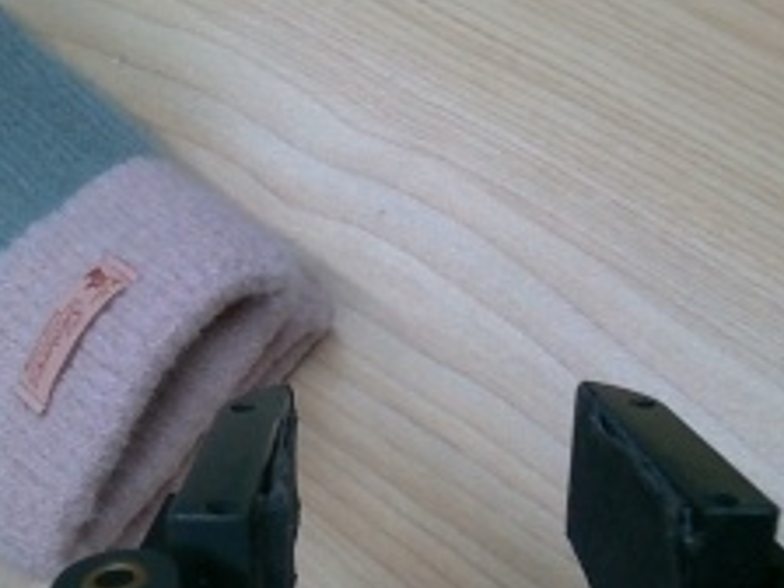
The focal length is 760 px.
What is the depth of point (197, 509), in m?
0.073
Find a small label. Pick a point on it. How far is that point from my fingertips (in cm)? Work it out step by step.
Where the fingertips would meet: pixel (429, 436), depth ≈ 11.2 cm
Small label: pixel (110, 278), depth ≈ 14.4 cm
Ahead = object depth - fingertip depth = 14.4 - 11.2 = 3.2 cm
Right of the fingertips ≈ -5.8 cm
Down from the fingertips ≈ -2.8 cm
Straight-line distance = √(ahead² + right² + down²) = √(3.2² + (-5.8)² + (-2.8)²) = 7.2 cm
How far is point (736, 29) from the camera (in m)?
0.195
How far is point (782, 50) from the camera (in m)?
0.192
